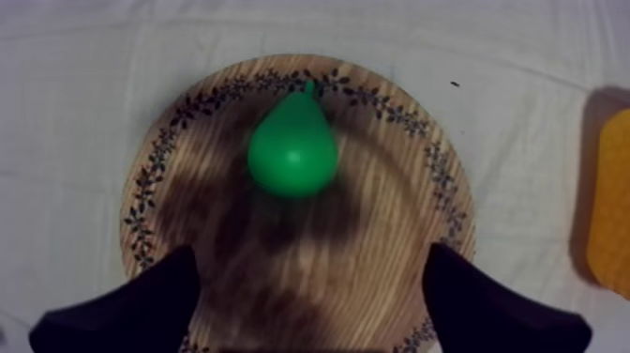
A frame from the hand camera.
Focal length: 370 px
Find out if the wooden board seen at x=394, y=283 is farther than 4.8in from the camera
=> Yes.
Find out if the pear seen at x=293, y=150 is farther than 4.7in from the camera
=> Yes.
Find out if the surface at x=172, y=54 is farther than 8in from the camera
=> Yes.
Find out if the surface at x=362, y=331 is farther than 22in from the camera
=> No.
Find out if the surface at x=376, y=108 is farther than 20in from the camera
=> No.
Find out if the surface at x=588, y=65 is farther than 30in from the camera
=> No.
